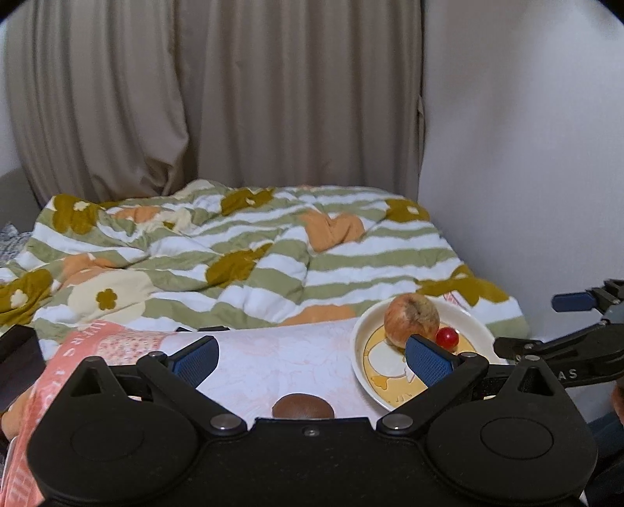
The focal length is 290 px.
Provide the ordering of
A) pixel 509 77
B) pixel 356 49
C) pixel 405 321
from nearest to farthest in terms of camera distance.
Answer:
1. pixel 405 321
2. pixel 509 77
3. pixel 356 49

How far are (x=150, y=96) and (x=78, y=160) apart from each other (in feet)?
1.723

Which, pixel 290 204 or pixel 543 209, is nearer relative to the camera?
pixel 543 209

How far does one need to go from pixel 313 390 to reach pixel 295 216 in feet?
2.478

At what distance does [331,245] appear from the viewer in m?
0.906

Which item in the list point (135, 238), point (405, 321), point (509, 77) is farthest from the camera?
point (135, 238)

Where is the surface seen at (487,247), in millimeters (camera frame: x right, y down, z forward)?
(621, -88, 897)

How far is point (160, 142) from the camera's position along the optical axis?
1058 millimetres

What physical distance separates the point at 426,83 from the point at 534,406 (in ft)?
4.663

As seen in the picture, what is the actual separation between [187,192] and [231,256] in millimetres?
581

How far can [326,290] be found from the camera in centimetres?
75.1

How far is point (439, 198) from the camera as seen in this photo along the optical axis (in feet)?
3.844

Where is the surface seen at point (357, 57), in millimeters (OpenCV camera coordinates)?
(207, -978, 1052)

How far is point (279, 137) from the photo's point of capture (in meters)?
1.280

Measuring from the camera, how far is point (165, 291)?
2.335 ft

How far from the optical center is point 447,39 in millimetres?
803

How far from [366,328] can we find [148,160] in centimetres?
125.6

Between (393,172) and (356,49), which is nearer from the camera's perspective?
(356,49)

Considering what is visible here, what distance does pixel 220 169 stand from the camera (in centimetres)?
131.4

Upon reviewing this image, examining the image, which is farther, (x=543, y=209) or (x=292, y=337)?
(x=543, y=209)

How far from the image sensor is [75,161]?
3.364 ft

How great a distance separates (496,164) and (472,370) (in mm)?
970

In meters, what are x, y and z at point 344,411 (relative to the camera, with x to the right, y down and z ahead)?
(0.035, 0.154, 0.295)
